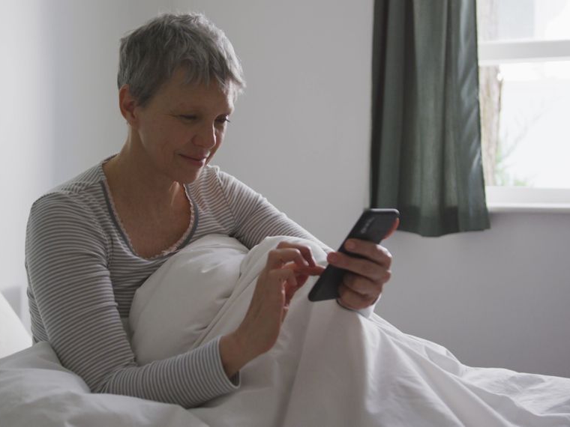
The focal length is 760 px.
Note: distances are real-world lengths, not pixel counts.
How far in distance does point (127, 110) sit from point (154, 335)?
1.37ft

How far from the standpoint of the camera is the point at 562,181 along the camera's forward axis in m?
3.10

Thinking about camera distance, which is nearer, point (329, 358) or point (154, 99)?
point (329, 358)

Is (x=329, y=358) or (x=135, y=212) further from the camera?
(x=135, y=212)

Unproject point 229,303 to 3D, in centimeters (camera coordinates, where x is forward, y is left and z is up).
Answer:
(121, 9, -15)

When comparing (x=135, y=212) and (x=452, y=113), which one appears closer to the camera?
(x=135, y=212)

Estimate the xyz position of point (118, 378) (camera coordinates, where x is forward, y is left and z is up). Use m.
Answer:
(1.15, 0.26, -0.25)

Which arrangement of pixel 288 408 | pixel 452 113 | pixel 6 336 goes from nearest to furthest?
pixel 288 408, pixel 6 336, pixel 452 113

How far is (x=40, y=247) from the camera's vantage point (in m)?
1.23

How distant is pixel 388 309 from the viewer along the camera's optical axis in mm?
3113

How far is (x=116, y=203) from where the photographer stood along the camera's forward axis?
137 cm

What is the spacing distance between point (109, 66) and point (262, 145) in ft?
2.42

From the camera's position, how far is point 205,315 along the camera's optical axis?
48.1 inches

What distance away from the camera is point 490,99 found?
3.15 m

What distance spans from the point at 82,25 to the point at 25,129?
1.85ft

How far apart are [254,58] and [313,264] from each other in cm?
225

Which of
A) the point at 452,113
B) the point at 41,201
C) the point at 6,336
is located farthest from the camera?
the point at 452,113

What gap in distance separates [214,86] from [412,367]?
1.88 feet

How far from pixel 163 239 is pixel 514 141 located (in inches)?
82.9

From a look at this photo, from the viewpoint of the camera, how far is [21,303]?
2.52m

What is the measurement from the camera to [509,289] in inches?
116

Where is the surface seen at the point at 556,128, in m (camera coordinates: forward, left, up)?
(3.10, -1.09, 0.34)

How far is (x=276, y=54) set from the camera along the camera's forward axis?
10.7ft
